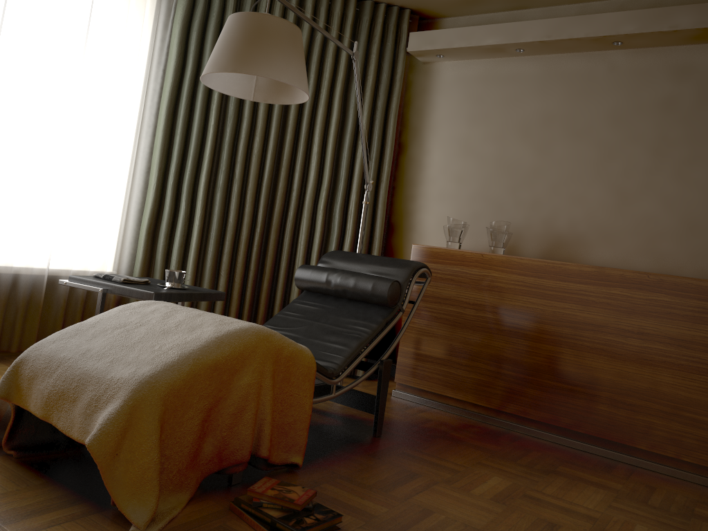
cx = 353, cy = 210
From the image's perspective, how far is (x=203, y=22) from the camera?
151 inches

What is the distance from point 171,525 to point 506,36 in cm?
311

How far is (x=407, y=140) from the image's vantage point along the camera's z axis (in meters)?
4.24

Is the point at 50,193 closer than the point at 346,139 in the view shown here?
Yes

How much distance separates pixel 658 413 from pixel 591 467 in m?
0.41

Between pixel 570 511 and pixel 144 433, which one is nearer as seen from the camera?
pixel 144 433

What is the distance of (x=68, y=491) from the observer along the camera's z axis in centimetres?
178

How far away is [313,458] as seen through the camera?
234cm

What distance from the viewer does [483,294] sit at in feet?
10.9

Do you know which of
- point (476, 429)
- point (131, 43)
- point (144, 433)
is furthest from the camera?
point (131, 43)

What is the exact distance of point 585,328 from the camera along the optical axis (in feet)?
9.90

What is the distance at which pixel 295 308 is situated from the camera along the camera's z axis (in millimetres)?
3010

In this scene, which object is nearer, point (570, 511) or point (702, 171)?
point (570, 511)

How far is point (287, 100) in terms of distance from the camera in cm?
272

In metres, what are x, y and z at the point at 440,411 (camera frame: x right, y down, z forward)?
(0.47, 1.10, 3.35)

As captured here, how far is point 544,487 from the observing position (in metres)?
2.38

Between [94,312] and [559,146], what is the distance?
2.91 meters

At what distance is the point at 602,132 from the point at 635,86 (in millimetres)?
304

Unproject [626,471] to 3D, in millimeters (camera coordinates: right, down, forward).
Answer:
(1219, 1165, 2730)

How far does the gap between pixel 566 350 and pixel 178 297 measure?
1901 millimetres

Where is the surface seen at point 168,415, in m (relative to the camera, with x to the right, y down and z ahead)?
(-0.53, 0.58, 1.74)

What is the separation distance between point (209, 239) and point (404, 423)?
5.35 ft

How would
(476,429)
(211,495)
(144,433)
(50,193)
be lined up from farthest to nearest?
(50,193) > (476,429) > (211,495) > (144,433)
